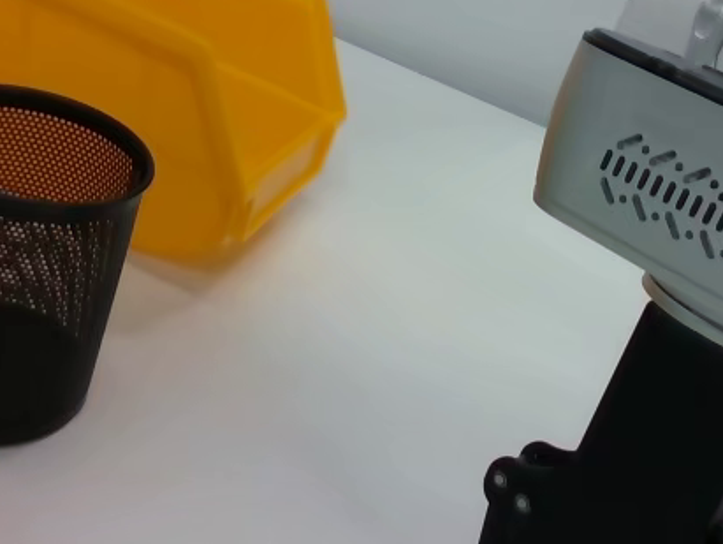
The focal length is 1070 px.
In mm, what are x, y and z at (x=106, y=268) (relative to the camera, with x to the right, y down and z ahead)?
(-88, -1, 377)

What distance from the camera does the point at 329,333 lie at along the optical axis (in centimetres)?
51.7

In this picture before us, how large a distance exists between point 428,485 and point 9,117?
0.219 m

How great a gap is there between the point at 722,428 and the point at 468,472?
226 mm

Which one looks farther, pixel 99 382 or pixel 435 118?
pixel 435 118

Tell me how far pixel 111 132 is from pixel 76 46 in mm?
93

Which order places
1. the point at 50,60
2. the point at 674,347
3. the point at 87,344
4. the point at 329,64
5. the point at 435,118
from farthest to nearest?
the point at 435,118 > the point at 329,64 > the point at 50,60 > the point at 87,344 > the point at 674,347

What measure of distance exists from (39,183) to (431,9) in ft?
1.722

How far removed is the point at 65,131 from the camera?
404mm

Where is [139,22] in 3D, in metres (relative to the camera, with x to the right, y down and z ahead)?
(-0.094, -0.106, 0.456)

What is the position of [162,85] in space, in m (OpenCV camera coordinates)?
(-0.086, -0.081, 0.468)

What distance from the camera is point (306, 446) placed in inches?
17.52

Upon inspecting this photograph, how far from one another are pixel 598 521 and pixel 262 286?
0.945ft

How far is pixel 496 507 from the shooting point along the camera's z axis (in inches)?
11.45

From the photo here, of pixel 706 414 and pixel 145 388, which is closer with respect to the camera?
pixel 706 414

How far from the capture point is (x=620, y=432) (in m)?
0.260

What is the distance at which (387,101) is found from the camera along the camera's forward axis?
0.799 metres

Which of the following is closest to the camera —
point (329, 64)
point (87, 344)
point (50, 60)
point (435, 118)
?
point (87, 344)

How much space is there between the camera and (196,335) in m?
0.482

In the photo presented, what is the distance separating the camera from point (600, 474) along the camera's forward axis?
26.7 cm

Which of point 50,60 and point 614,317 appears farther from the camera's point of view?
point 614,317

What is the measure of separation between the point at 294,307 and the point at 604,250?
258 millimetres

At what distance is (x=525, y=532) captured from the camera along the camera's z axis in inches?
11.24
